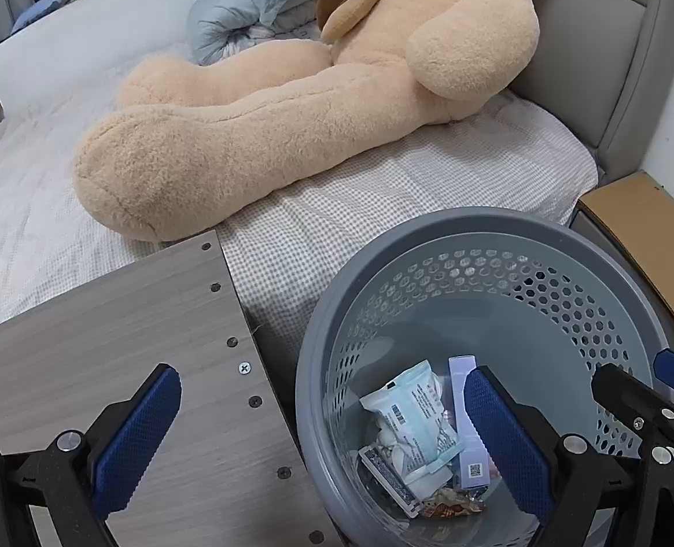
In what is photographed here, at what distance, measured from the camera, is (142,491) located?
0.536 feet

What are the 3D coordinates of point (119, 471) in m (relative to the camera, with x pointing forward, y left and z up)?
(0.061, 0.050, -0.046)

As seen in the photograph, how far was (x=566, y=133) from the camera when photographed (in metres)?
0.597

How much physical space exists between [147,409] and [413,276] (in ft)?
0.762

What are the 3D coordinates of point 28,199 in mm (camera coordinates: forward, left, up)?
(537, 666, 159)

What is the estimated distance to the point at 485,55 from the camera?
375mm

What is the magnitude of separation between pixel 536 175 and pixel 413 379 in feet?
1.396

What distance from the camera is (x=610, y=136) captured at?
1.779ft

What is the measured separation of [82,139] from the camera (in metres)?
0.290

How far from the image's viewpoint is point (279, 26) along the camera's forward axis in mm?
831

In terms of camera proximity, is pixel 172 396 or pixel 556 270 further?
pixel 556 270

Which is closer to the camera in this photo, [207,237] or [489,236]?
[489,236]

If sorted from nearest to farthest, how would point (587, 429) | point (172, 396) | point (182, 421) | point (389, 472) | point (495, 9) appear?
point (172, 396), point (182, 421), point (587, 429), point (389, 472), point (495, 9)

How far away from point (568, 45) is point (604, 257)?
0.618 meters

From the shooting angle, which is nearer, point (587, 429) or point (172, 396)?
point (172, 396)

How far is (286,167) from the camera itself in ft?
1.448

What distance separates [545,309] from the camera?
288 mm

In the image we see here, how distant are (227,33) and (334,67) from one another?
573mm

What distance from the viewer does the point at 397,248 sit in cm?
24.6

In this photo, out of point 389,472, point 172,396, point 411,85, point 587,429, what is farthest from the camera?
point 411,85

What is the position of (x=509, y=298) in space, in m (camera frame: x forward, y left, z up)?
(0.306, -0.163, -0.024)

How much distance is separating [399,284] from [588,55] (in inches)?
27.20

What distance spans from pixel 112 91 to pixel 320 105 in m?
0.935
